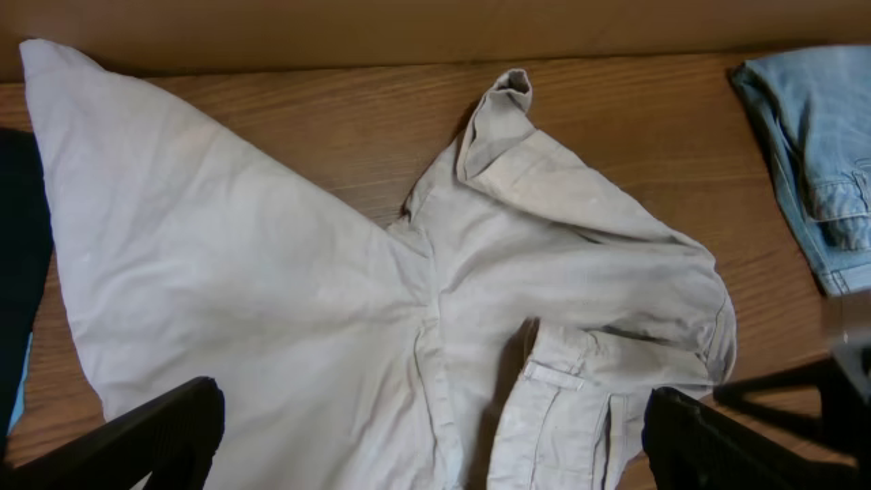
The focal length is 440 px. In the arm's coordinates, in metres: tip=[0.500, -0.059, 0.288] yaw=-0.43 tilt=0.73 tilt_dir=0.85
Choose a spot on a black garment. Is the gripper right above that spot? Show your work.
Black garment: pixel (25, 237)
Where the gripper would land: (348, 364)
Offset right in the picture ≈ -0.245 m
Offset up in the picture ≈ 0.091 m
Picture right, in the arm's axes = (cos(yaw), sin(yaw)) = (cos(-0.43), sin(-0.43)) = (0.909, -0.417)
Picture up, in the arm's axes = (-sin(yaw), cos(yaw)) = (0.417, 0.909)
Move = offset right × picture right + offset up × picture up = -0.245 × (0.909, -0.417) + 0.091 × (0.417, 0.909) = (-0.185, 0.185) m
Goal = tip + move = (0.500, -0.059) + (-0.185, 0.185) = (0.315, 0.126) m
Distance to move = √((-0.185)² + 0.185²) = 0.262 m
Lined up (within 0.02 m)? 0.262 ≥ 0.02, so no
